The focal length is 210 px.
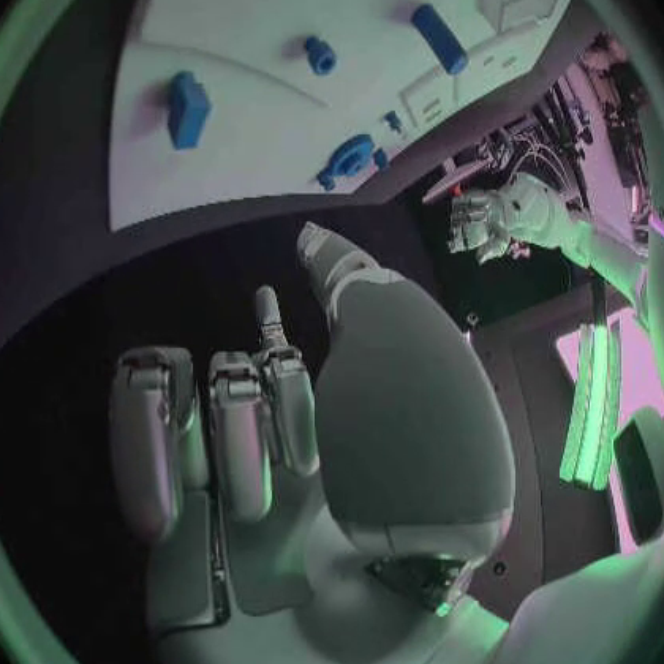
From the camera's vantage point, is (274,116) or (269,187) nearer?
(274,116)

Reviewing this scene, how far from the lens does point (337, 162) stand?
21.8 centimetres

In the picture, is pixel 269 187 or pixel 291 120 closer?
pixel 291 120

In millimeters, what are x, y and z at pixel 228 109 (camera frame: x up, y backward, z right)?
(105, -90, -60)

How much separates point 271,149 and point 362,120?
0.104 meters

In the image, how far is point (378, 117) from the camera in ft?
0.616

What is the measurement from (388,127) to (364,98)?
0.091 m

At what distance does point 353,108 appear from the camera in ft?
0.504

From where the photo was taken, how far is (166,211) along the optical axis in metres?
0.130

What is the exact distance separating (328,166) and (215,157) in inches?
5.96

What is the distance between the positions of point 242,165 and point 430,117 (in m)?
0.253

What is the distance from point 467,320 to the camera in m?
2.641

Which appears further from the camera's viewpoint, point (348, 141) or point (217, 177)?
point (348, 141)

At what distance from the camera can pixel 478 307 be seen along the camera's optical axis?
2.476 metres

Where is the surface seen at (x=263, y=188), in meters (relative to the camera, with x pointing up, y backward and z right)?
(0.125, -0.204, -0.074)

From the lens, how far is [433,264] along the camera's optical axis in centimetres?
254.0

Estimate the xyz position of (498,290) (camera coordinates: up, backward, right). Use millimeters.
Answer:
(419, -2188, 2096)

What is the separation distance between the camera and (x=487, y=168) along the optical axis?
1.112 m

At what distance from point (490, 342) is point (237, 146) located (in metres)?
2.958

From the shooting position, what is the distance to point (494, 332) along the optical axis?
2.286 m

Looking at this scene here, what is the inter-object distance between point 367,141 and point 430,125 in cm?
14.9
